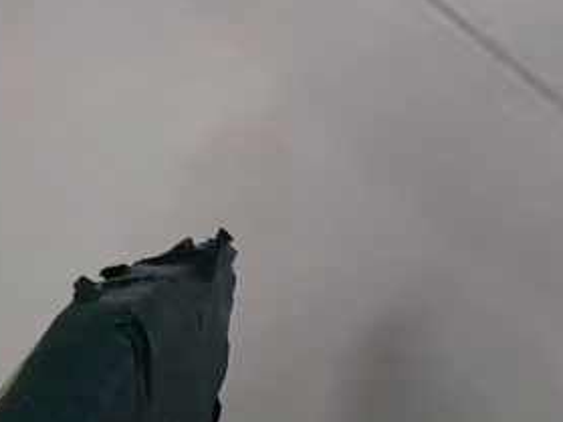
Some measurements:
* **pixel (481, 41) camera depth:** 15.2 cm
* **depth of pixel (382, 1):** 16.1 cm
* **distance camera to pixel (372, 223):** 13.7 cm
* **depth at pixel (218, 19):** 16.6 cm
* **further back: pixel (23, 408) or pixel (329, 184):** Pixel (329, 184)
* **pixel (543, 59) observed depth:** 14.7 cm
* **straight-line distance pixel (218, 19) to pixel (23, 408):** 11.5 cm
